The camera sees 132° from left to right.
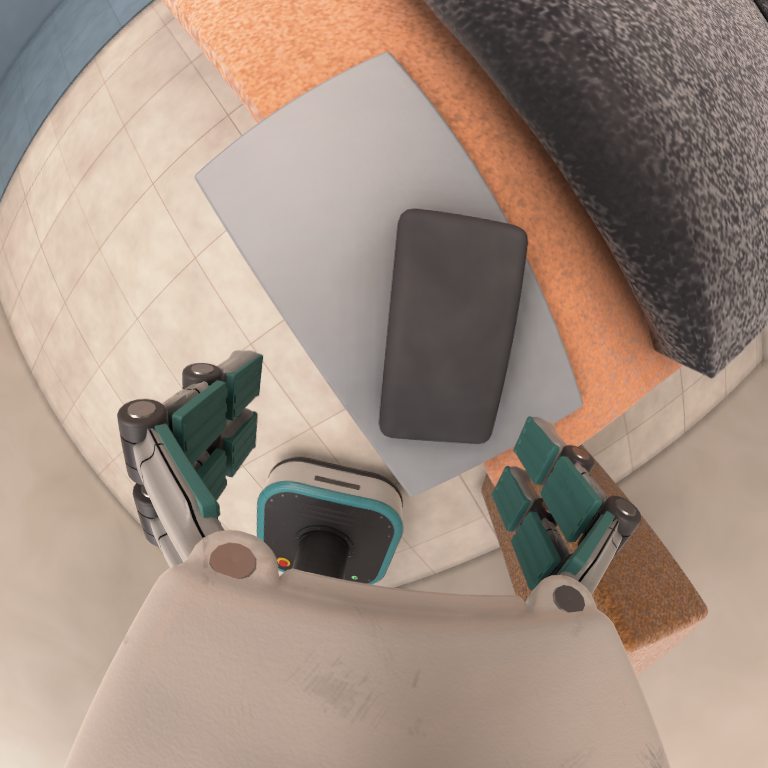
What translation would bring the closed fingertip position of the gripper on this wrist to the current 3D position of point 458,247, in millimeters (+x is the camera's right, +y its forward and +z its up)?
(35, 5, 90)

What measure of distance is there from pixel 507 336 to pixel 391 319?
63 mm

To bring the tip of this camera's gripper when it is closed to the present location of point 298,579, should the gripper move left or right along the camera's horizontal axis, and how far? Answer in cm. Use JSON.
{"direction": "left", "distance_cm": 1.6}

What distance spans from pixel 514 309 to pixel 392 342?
0.221ft

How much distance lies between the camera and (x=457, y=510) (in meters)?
1.171

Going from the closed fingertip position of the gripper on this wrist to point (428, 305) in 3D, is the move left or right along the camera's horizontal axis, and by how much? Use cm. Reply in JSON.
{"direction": "right", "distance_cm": 2.0}

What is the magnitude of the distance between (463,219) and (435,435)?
119 mm

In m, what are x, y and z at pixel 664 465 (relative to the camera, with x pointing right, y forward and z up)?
(1.182, 1.020, -0.344)

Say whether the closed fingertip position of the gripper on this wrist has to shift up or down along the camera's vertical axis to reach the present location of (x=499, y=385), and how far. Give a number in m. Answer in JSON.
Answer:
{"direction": "up", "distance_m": 0.021}

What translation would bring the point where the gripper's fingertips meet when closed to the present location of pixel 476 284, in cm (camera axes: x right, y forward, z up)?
(4.5, 1.1, 7.2)

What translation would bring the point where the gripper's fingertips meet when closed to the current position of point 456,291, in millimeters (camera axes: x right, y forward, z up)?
(34, 13, 69)

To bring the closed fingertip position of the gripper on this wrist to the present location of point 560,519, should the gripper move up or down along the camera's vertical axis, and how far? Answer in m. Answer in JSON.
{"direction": "down", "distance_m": 0.026}

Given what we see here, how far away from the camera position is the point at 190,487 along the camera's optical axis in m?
0.057

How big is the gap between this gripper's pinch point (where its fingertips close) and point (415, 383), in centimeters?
4.1

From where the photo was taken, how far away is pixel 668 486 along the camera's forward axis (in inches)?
36.84

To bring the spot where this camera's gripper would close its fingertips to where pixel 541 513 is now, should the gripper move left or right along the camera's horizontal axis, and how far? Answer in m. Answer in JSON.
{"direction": "right", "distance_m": 0.063}

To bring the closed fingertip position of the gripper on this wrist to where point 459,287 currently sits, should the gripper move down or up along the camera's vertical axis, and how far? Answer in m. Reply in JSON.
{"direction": "up", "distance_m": 0.071}

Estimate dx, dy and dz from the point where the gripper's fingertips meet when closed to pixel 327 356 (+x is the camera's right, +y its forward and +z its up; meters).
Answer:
(-0.037, 0.057, 0.039)

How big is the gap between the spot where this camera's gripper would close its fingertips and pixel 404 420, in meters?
0.040

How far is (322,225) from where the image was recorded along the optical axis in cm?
17.6
